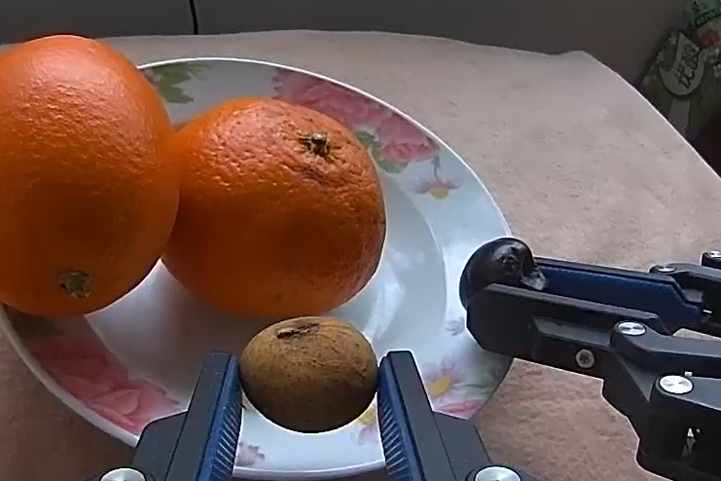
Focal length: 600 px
Looking at the image, the small brown fruit at 309,372 is positioned relative to the flowered plate at 449,211 in this vertical direction: down.
Moving the small brown fruit at 309,372 over to the flowered plate at 449,211 requires a horizontal shift in the frame to the right.
Compared with the flowered plate at 449,211, the small brown fruit at 309,372 is, in distance from the camera, closer.
